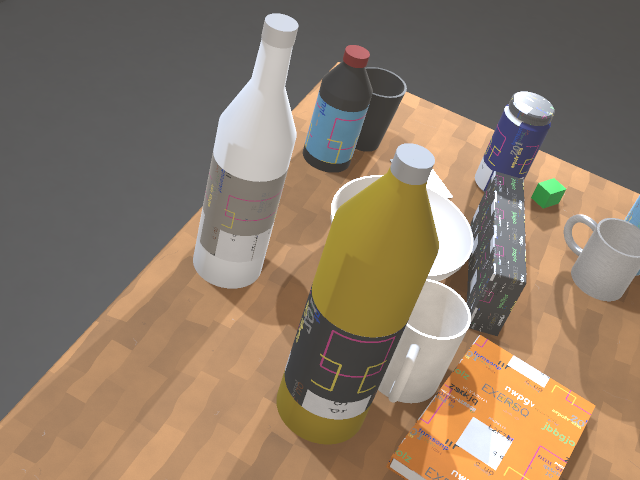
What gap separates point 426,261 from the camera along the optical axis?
0.69 meters

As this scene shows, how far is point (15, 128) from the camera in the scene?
8.277ft

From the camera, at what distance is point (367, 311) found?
2.335ft

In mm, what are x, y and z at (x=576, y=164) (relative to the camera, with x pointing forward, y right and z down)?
(3063, 882, -260)

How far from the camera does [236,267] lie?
0.93m

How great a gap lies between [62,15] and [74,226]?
1041 millimetres

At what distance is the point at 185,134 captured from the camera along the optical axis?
2.68m

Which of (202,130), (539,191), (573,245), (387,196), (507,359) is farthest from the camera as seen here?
(202,130)

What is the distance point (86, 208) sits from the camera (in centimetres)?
235.3

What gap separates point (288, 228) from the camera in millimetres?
1044

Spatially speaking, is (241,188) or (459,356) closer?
(241,188)

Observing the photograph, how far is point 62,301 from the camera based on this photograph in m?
2.10

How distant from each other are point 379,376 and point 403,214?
0.601 ft

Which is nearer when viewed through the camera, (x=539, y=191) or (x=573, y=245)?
(x=573, y=245)

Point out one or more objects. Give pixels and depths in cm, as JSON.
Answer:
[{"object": "mug", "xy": [425, 350], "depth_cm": 83.9}, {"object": "book", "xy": [493, 423], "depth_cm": 87.5}]

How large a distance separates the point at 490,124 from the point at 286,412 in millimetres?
2443

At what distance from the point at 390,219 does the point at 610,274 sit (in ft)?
1.58

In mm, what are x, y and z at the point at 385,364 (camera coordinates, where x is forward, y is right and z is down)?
(778, 57, 109)
